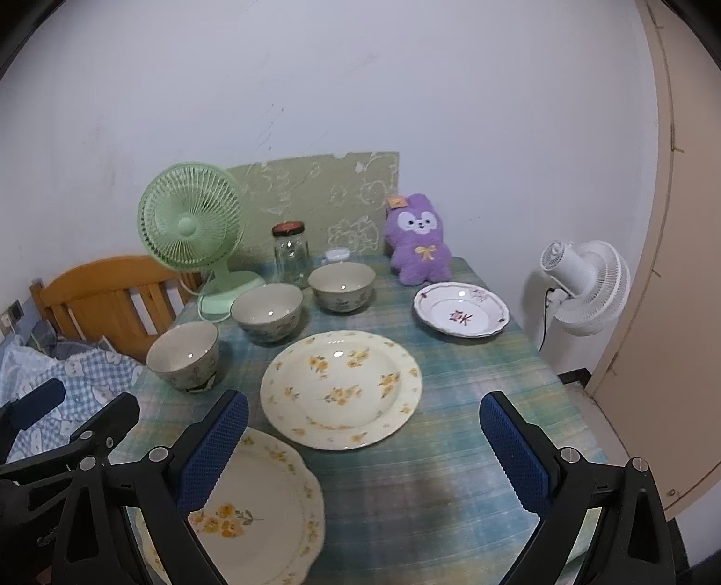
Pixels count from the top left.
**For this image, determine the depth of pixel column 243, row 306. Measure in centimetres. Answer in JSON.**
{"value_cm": 46.9}

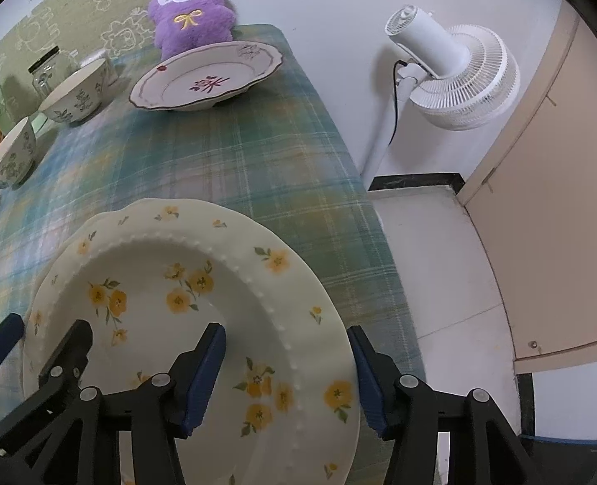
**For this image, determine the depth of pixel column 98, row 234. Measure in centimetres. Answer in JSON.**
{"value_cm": 11.6}

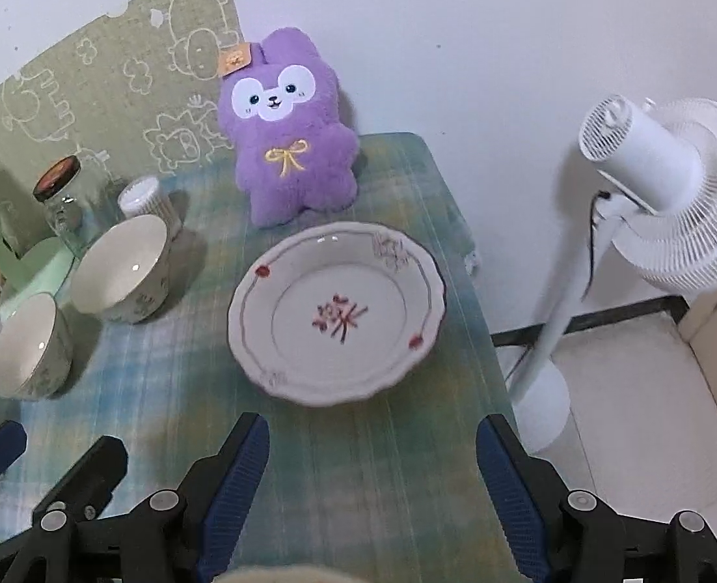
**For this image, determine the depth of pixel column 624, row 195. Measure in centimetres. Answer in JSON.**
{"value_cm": 42.1}

